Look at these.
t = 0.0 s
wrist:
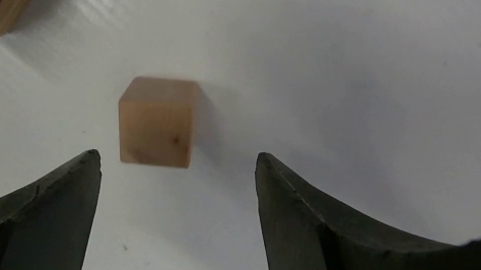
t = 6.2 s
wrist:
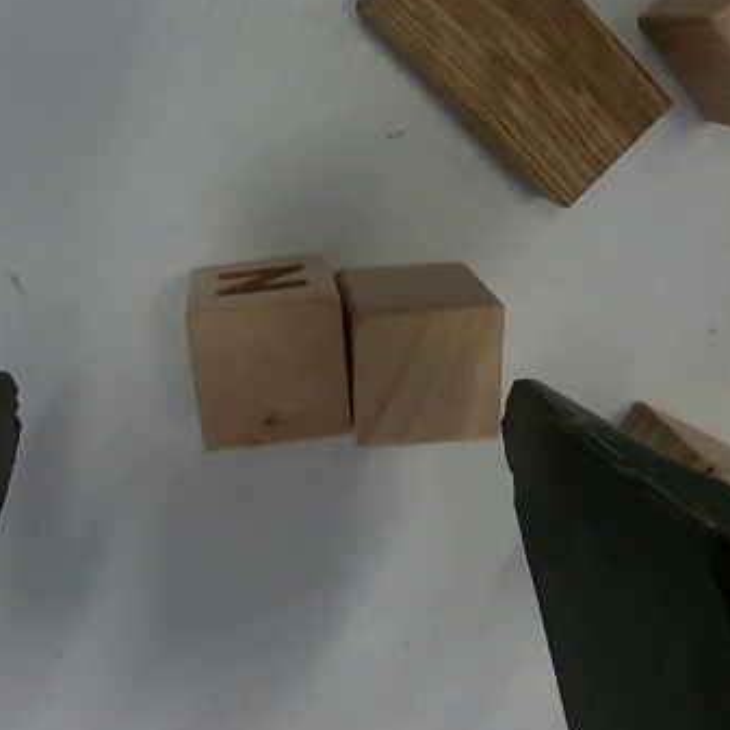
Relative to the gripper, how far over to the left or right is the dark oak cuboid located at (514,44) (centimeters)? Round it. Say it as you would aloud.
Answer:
Five centimetres right
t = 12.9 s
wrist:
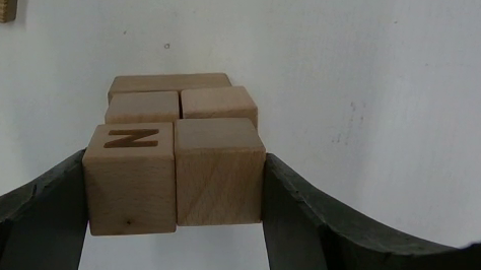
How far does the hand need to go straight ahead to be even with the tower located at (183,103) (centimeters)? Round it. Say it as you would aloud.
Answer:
Three centimetres
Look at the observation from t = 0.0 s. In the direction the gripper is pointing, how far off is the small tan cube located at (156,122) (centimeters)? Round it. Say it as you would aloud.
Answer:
Two centimetres
